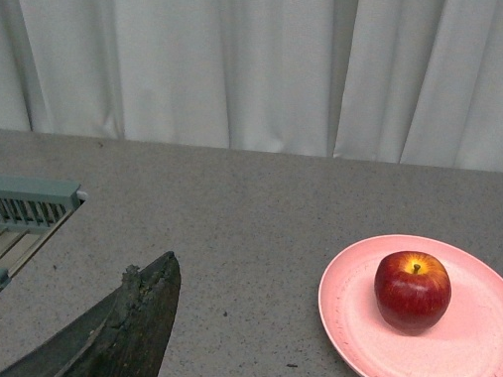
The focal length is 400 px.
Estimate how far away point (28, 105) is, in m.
0.763
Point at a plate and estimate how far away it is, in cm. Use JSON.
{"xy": [465, 357], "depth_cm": 40.0}
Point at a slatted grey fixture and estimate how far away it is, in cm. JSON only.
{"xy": [28, 209], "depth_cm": 62.2}
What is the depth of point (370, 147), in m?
0.741
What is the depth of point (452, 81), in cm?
65.1
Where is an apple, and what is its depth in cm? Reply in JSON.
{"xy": [413, 291], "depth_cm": 38.3}
